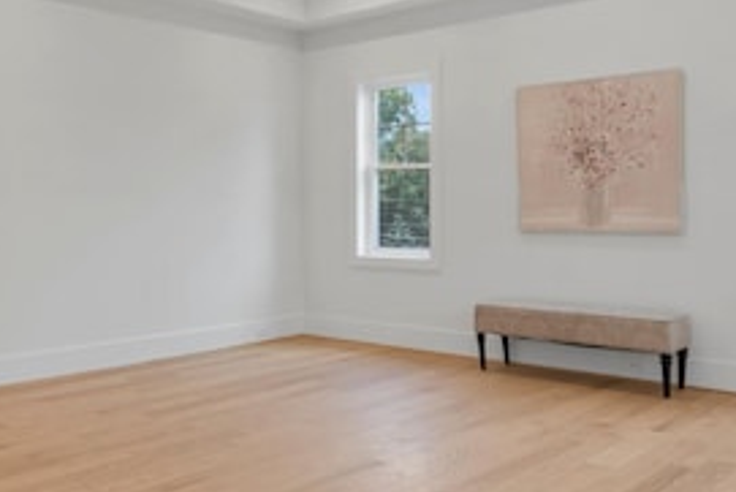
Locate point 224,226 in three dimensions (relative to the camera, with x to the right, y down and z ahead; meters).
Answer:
(-1.20, -0.15, 6.67)

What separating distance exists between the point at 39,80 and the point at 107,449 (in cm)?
268

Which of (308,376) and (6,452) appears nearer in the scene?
(6,452)

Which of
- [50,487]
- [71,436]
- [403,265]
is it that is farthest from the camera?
[403,265]

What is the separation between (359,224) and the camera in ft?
23.7

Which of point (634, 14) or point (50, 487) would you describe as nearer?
point (50, 487)

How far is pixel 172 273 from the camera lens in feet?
20.3

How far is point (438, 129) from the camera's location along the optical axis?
22.1 ft

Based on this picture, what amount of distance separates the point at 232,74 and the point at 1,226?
2545 millimetres

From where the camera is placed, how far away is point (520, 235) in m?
6.41

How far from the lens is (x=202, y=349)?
644cm

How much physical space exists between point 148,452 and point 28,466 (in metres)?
0.56

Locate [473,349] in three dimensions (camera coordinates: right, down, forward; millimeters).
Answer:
(729, 774, 6616)

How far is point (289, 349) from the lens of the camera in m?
6.71

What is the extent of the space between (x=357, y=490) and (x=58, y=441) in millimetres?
1491

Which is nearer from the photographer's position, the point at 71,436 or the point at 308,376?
the point at 71,436

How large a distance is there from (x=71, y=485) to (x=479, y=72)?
4.50 m

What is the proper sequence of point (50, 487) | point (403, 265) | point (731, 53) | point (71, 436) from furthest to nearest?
point (403, 265), point (731, 53), point (71, 436), point (50, 487)

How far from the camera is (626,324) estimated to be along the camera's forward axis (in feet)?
18.4

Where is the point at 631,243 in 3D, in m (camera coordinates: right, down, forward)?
(1.66, -0.03, 6.02)

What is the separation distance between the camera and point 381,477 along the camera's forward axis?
3.61 meters

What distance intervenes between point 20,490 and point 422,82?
15.8ft

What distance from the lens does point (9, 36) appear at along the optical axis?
194 inches
